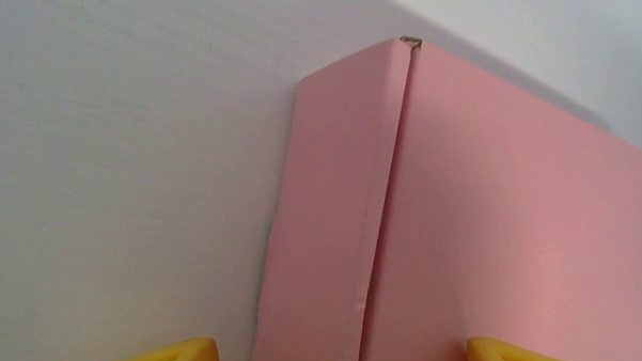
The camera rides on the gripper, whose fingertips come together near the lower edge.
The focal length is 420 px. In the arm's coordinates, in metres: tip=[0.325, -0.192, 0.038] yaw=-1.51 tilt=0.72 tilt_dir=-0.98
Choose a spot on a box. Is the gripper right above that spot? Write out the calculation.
Box: at (449, 249)
Where the gripper would land: (347, 360)
Offset right in the picture: about 0.016 m
Offset up in the picture: about 0.025 m
Picture right, in the arm's axes = (cos(yaw), sin(yaw)) = (cos(-1.51), sin(-1.51)) = (0.061, -0.998)
Picture up, in the arm's axes = (-sin(yaw), cos(yaw)) = (0.998, 0.061)
Move = offset right * picture right + offset up * picture up = 0.016 * (0.061, -0.998) + 0.025 * (0.998, 0.061) = (0.026, -0.014) m
Target = tip + move = (0.325, -0.192) + (0.026, -0.014) = (0.351, -0.206) m
Length of the move = sqrt(0.026^2 + (-0.014)^2) = 0.030 m
Lined up (within 0.02 m)? 0.030 >= 0.02, so no
